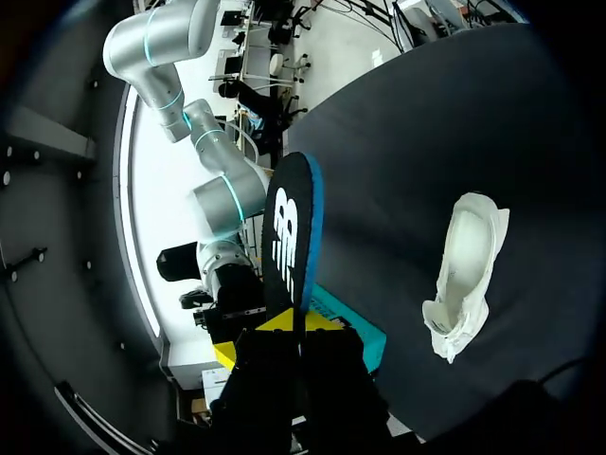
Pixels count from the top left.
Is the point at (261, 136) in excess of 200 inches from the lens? No
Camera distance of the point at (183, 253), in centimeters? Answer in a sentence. In camera coordinates, the point at (183, 253) has a depth of 189.0 centimeters.
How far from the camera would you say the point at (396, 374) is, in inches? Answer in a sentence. The range from the camera to the point at (396, 374) is 15.8 inches.
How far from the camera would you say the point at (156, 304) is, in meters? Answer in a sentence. The camera is separated from the point at (156, 304) by 2.642 meters.
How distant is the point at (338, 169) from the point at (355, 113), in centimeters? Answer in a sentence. The point at (355, 113) and the point at (338, 169) are 17.6 centimeters apart.
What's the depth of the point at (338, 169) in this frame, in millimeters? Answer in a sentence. The point at (338, 169) appears at a camera distance of 564 millimeters.
